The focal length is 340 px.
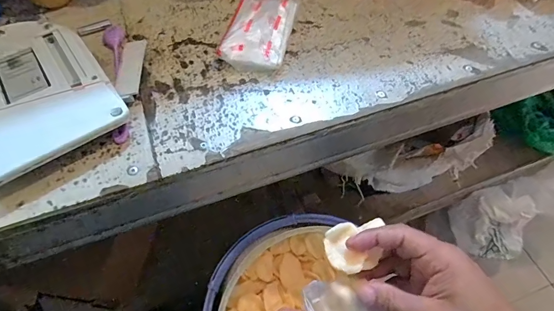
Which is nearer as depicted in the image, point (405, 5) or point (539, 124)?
point (405, 5)

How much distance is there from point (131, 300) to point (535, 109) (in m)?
1.01

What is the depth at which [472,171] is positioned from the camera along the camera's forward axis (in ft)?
2.68

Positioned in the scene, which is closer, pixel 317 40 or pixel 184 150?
pixel 184 150

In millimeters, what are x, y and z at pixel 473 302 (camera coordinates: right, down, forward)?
(143, 107, 257)

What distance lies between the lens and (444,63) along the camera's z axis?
0.41 meters

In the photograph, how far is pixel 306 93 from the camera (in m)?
0.39

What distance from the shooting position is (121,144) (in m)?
0.35

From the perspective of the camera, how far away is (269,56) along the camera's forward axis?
39.9 cm

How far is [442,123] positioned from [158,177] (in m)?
0.35

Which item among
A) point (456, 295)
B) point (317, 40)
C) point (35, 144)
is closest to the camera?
point (456, 295)

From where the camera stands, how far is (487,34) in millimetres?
441

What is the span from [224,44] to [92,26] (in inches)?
7.65

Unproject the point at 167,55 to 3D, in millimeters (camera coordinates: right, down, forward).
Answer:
(-137, -125, 421)

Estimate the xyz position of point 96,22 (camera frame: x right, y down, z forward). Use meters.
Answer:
(-0.243, -0.180, 0.448)

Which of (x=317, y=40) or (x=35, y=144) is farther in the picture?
(x=317, y=40)

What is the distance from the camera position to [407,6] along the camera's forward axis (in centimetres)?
47.0

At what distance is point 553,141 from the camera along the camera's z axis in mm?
798

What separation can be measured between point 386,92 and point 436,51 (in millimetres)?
94

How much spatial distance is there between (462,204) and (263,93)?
69.5 centimetres

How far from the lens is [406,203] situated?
2.566ft

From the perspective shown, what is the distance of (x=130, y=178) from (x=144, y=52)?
0.18 meters

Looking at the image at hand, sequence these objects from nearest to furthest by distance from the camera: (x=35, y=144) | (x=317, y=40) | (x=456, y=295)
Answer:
(x=456, y=295) → (x=35, y=144) → (x=317, y=40)
